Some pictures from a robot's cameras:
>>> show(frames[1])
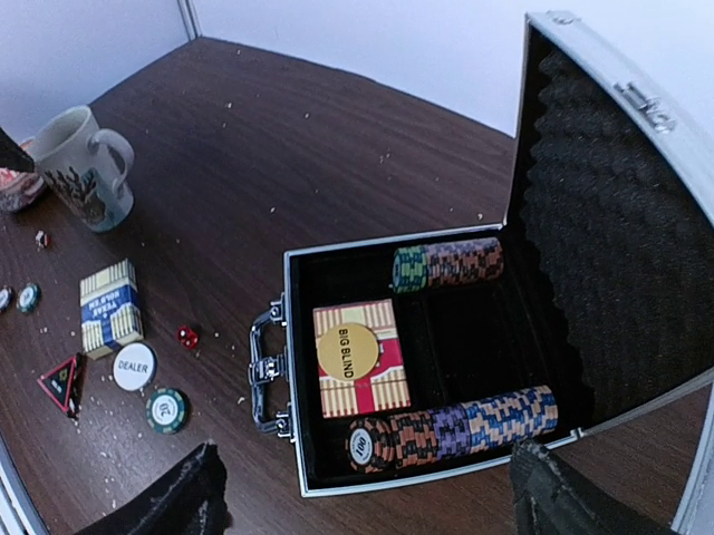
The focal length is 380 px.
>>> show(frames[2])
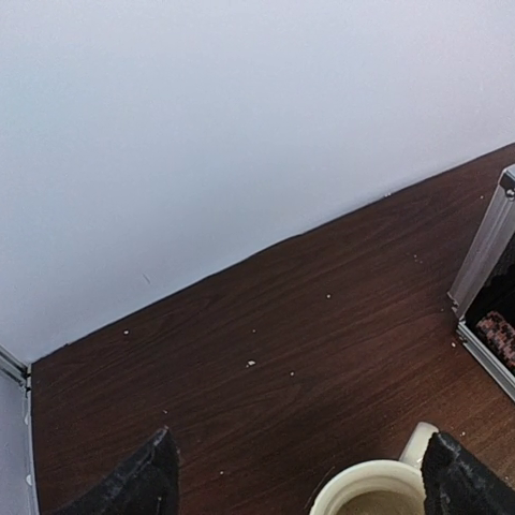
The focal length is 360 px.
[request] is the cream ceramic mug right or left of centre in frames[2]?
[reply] right
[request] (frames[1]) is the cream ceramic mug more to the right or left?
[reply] left
